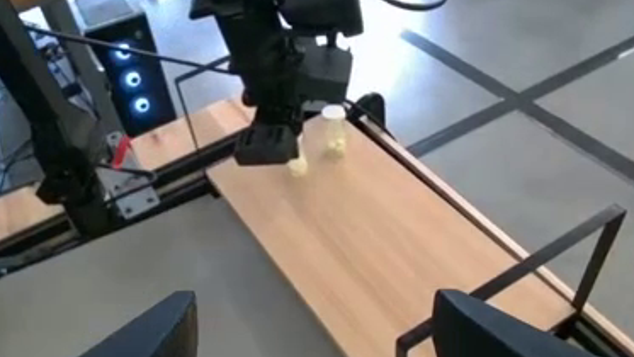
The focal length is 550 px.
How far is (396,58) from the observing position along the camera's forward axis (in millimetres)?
2487

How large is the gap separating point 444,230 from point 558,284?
121 mm

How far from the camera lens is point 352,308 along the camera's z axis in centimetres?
53.6

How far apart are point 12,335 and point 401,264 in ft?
1.467

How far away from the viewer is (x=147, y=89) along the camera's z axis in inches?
57.46

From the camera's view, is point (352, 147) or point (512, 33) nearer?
point (352, 147)

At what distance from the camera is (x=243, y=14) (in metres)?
0.494

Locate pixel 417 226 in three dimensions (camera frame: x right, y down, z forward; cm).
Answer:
(10.6, 5.3, 60.5)

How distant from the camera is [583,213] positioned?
172.4 centimetres

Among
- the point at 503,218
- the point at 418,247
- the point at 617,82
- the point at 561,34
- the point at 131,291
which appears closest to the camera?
the point at 418,247

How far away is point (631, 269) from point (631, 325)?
0.607 feet

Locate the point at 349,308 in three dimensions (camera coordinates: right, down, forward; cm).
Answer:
(3.1, 12.7, 53.7)

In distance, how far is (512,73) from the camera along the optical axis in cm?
230.3

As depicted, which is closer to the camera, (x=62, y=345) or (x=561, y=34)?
(x=62, y=345)

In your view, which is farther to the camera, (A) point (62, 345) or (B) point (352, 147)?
(B) point (352, 147)

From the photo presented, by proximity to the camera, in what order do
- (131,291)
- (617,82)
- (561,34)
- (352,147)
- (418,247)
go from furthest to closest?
1. (561,34)
2. (617,82)
3. (352,147)
4. (131,291)
5. (418,247)

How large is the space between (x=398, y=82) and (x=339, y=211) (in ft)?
5.892

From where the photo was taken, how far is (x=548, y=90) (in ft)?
7.181

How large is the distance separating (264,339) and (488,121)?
170.8 cm

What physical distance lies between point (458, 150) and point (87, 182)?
1.559 metres

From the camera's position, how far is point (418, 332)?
358 mm

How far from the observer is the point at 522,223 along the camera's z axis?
5.647 feet

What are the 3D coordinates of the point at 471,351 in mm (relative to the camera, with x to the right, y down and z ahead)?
(25, 28, 90)
